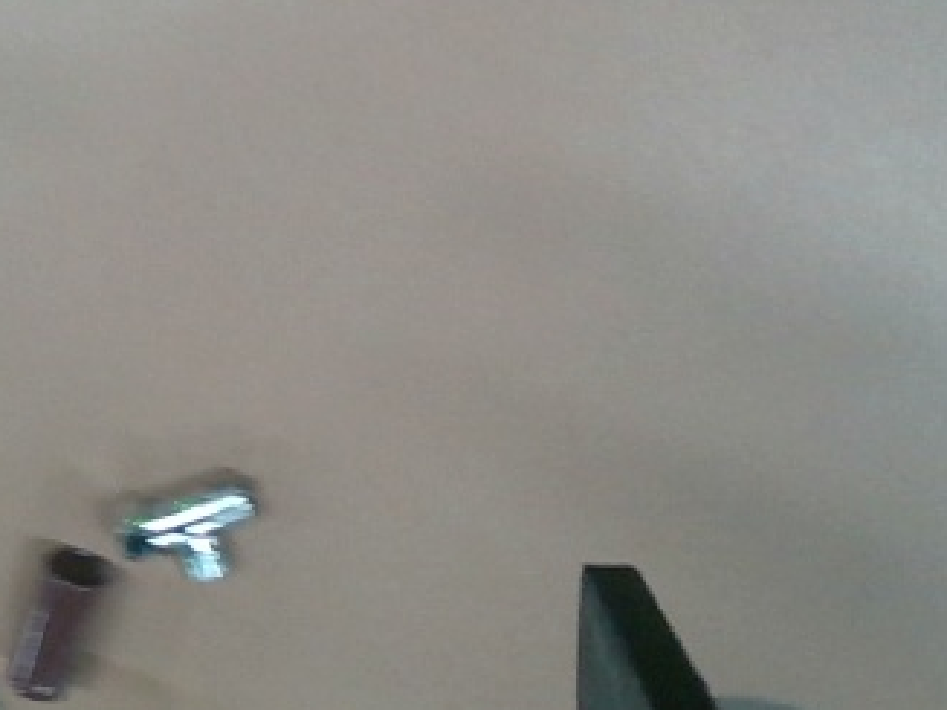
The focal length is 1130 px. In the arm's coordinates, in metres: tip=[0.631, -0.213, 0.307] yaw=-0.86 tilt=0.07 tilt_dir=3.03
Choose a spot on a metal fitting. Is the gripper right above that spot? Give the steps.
Metal fitting: pixel (183, 523)
Spot straight below the gripper: (331, 253)
Error right in the image ≈ -0.064 m
Error up in the image ≈ -0.115 m
Image right, in the arm's axes = (cos(yaw), sin(yaw)) = (cos(-0.86), sin(-0.86)) = (0.652, -0.758)
Image up, in the arm's axes = (-sin(yaw), cos(yaw)) = (0.758, 0.652)
Move = error right × image right + error up × image up = -0.064 × (0.652, -0.758) + (-0.115) × (0.758, 0.652) = (-0.129, -0.026) m
Target = tip + move = (0.631, -0.213) + (-0.129, -0.026) = (0.502, -0.239) m
Distance to move = √((-0.129)² + (-0.026)²) = 0.132 m
Lined up (within 0.02 m)? 0.132 ≥ 0.02, so no
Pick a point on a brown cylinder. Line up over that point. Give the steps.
Brown cylinder: pixel (73, 575)
Spot straight below the gripper: (331, 253)
Error right in the image ≈ -0.113 m
Error up in the image ≈ -0.139 m
Image right, in the arm's axes = (cos(yaw), sin(yaw)) = (cos(-0.86), sin(-0.86)) = (0.652, -0.758)
Image up, in the arm's axes = (-sin(yaw), cos(yaw)) = (0.758, 0.652)
Move = error right × image right + error up × image up = -0.113 × (0.652, -0.758) + (-0.139) × (0.758, 0.652) = (-0.179, -0.005) m
Target = tip + move = (0.631, -0.213) + (-0.179, -0.005) = (0.452, -0.218) m
Distance to move = √((-0.179)² + (-0.005)²) = 0.179 m
Lined up before moving (within 0.02 m)? 0.179 ≥ 0.02, so no
